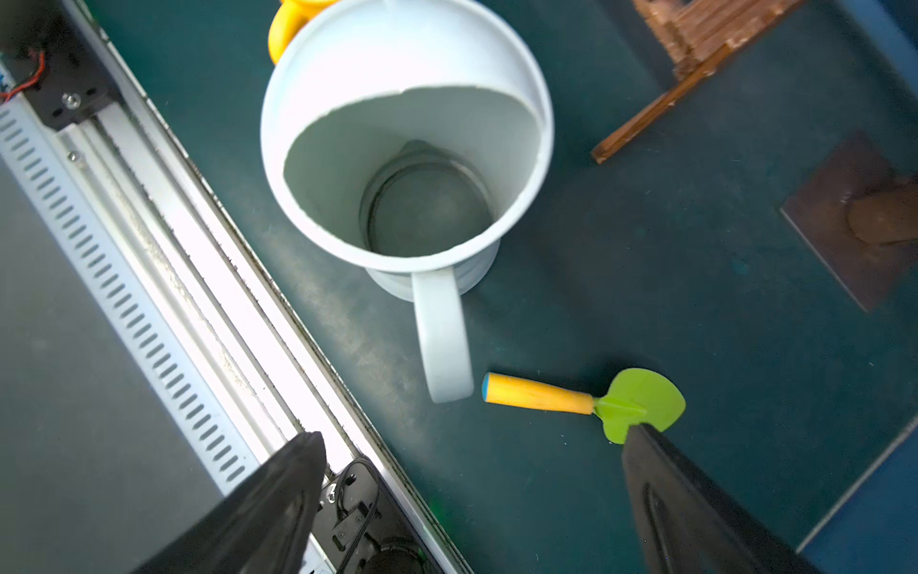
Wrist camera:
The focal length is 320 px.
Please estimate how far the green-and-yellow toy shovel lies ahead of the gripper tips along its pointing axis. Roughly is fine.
~18 cm.
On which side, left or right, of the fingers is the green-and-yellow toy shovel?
Right.
